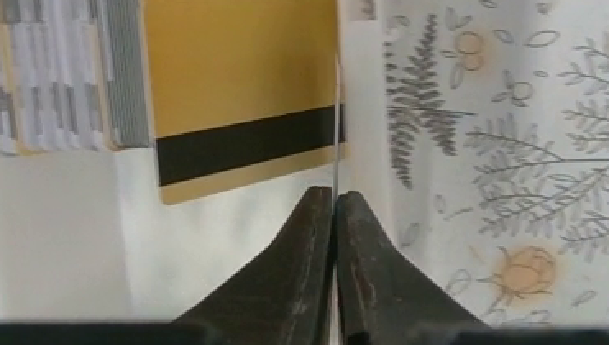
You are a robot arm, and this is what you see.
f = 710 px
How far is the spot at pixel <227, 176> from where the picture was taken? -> 199mm or so.
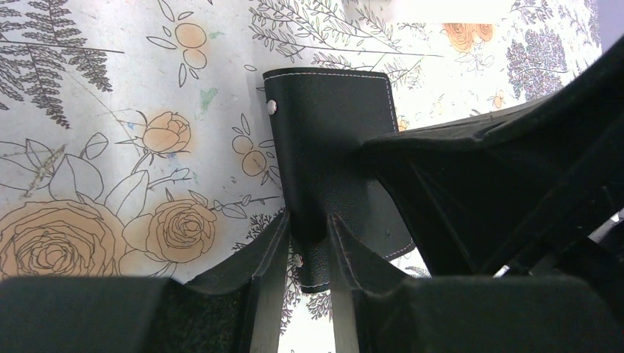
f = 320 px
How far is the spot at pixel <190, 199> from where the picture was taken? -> 131mm or so.
